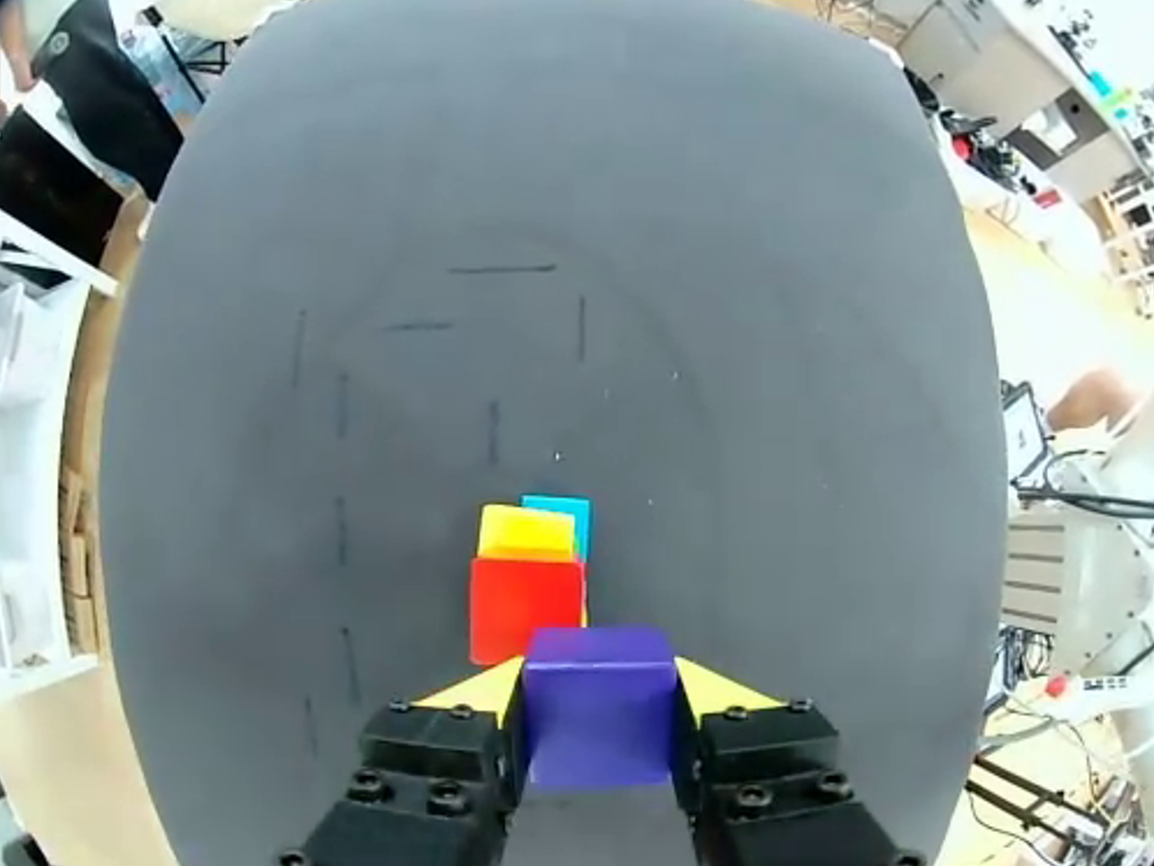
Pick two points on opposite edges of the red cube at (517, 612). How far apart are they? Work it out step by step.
Physical size: about 2.9 cm
Edges: (471, 612), (580, 612)
Size in pixels = 580 - 471 = 109 px
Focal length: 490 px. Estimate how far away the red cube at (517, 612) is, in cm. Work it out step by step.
Depth = focal length * physical size / size in pixels = 490 * 2.9 / 109 = 13.0 cm
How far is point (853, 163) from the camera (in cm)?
28.5
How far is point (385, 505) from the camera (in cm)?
23.5
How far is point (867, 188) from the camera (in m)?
0.285
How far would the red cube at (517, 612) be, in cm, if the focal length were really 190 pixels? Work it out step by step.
Depth = focal length * physical size / size in pixels = 190 * 2.9 / 109 = 5.1 cm
